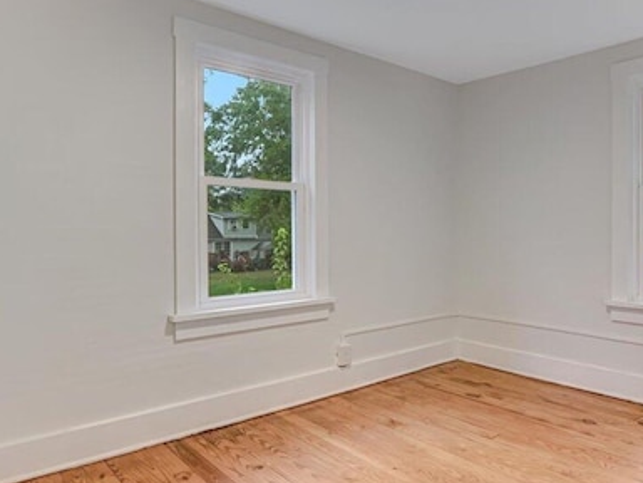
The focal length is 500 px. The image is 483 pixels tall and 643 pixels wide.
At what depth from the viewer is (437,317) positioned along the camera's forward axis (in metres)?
4.16

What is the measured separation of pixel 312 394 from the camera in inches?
132

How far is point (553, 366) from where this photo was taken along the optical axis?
11.6ft

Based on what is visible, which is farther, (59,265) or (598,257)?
(598,257)

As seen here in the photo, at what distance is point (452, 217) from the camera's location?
4.30 metres

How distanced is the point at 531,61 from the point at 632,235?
149 cm

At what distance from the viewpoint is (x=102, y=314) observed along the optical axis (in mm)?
2646

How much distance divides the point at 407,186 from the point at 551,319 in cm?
151

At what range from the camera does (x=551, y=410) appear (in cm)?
298

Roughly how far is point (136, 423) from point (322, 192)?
1725 mm

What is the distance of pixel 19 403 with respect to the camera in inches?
97.0

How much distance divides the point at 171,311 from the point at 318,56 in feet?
6.19

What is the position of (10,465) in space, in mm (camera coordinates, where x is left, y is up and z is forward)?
(1335, -974, 2434)

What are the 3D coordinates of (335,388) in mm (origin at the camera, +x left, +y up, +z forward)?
(-119, -1005, 3479)

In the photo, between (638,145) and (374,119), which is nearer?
(638,145)

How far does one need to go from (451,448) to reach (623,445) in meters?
0.91

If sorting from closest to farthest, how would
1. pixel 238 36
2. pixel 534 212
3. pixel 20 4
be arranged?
pixel 20 4 → pixel 238 36 → pixel 534 212

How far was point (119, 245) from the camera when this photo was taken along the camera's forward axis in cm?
268

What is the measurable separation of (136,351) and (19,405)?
20.2 inches

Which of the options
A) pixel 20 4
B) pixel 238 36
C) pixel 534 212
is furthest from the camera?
pixel 534 212

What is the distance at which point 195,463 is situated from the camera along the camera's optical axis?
2.53 meters

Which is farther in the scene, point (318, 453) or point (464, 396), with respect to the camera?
point (464, 396)

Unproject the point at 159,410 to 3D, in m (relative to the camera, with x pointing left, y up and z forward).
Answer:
(0.83, -0.89, 2.81)
